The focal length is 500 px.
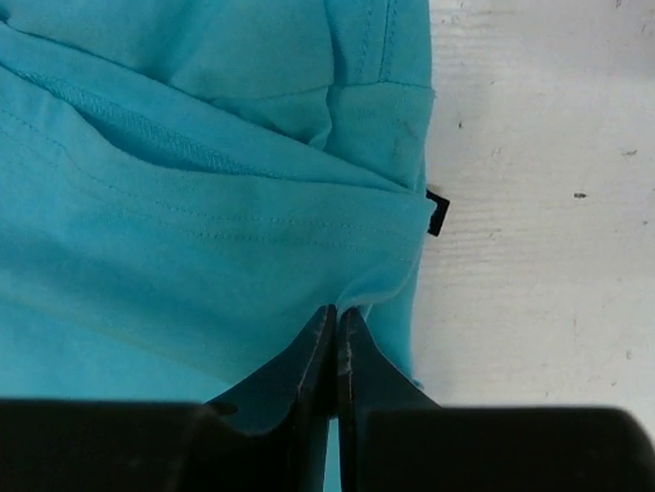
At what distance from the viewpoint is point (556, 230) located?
7.06 inches

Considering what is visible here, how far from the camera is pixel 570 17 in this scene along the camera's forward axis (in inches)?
6.13

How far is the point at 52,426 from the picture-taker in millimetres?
34

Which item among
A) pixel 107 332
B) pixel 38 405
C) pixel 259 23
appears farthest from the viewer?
pixel 107 332

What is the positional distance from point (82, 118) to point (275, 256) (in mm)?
76

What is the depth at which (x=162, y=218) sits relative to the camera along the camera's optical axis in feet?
0.562

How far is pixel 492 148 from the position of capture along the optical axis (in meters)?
0.171

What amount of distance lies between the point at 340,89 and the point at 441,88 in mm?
34

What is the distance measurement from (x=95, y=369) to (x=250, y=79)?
122 mm

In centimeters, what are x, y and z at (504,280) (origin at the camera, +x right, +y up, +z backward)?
(6.8, -1.3, -18.7)

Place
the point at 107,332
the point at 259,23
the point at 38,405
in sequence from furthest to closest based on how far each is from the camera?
1. the point at 107,332
2. the point at 259,23
3. the point at 38,405

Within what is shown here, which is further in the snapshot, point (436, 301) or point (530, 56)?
point (436, 301)

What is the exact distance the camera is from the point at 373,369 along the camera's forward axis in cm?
9.6

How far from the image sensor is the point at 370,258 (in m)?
0.163

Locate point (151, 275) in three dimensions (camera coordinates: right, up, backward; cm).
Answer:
(-6.1, -1.1, -17.7)

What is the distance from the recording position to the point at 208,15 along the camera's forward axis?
0.509ft

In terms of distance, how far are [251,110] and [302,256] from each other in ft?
0.164

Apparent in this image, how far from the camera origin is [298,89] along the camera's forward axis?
0.160m

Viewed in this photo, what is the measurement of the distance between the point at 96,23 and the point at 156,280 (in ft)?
0.271

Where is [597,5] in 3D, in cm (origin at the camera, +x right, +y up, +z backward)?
(8.6, 7.7, -15.4)

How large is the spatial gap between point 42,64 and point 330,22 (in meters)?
0.091

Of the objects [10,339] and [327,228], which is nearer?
[327,228]
